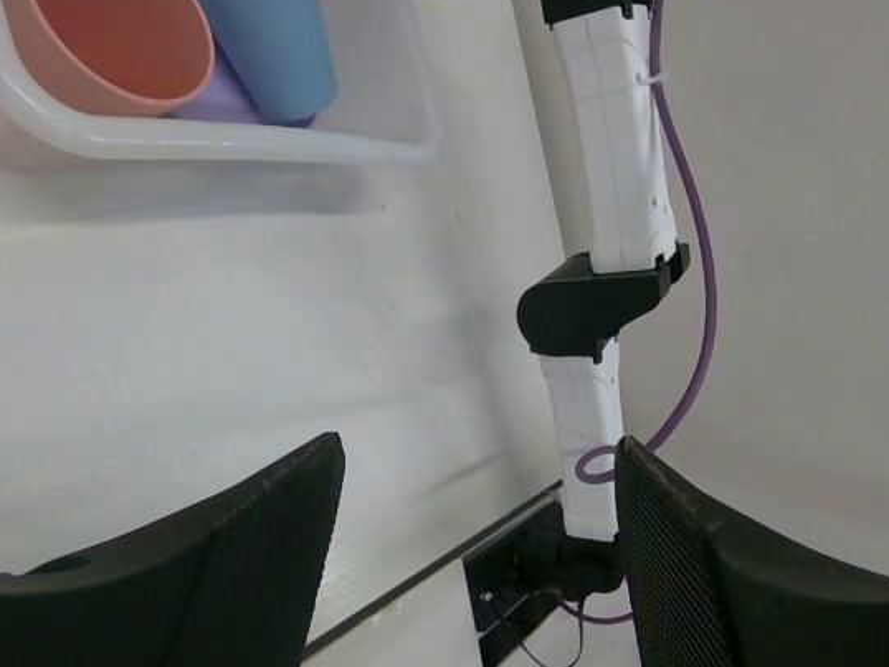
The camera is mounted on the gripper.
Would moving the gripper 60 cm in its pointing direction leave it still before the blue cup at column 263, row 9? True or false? False.
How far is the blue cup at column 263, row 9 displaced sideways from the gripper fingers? Around 15.9 cm to the left.
